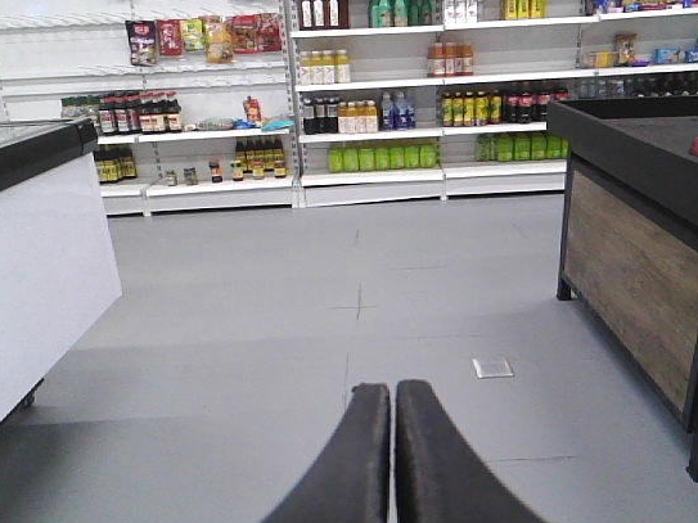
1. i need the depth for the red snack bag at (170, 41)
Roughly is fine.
~397 cm
